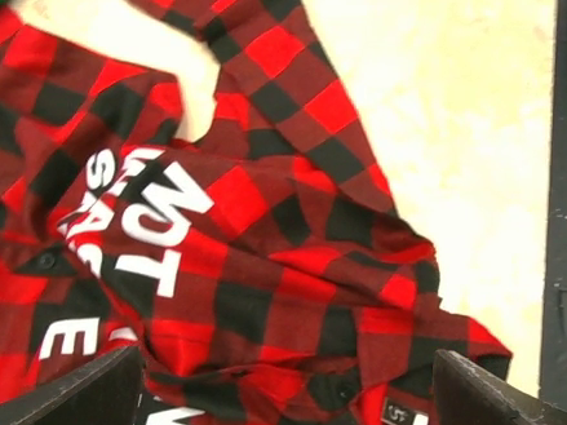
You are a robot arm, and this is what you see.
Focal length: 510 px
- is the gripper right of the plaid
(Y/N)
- Y.
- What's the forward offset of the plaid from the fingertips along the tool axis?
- 6.5 inches.
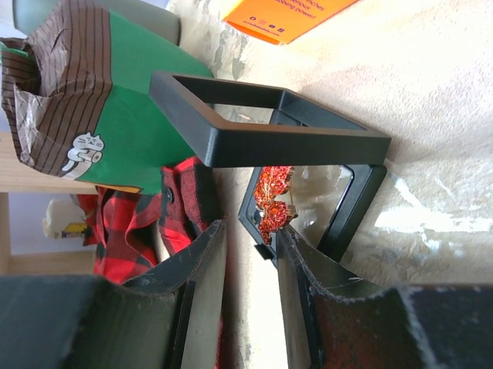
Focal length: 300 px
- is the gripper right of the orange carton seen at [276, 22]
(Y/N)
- N.
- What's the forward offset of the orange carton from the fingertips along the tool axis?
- 3.0 inches.
